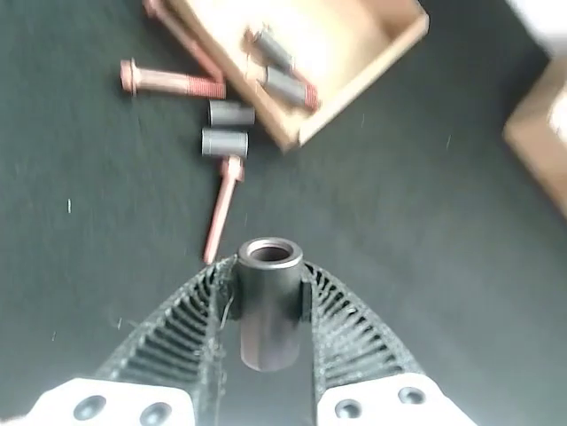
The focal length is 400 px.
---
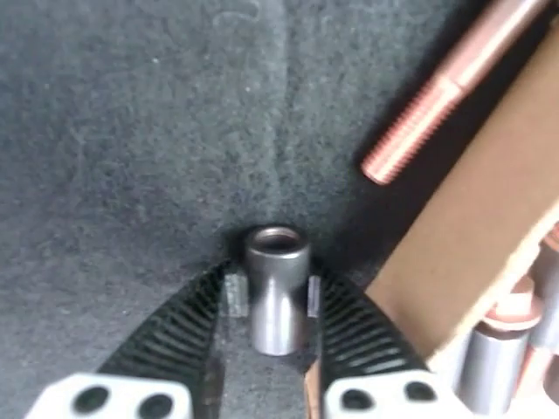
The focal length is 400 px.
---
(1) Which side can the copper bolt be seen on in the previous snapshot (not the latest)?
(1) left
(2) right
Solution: 1
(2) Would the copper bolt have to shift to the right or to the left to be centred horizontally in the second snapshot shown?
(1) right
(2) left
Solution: 2
